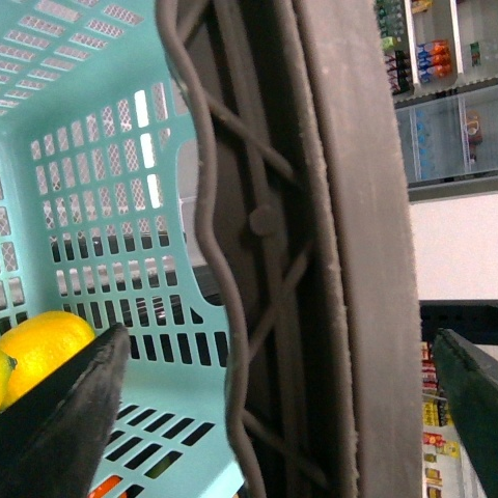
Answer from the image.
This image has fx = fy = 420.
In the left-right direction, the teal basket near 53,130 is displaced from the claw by 14.5 centimetres left.
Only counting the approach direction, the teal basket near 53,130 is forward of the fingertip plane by 22.5 centimetres.
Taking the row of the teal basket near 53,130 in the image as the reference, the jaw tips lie below it.
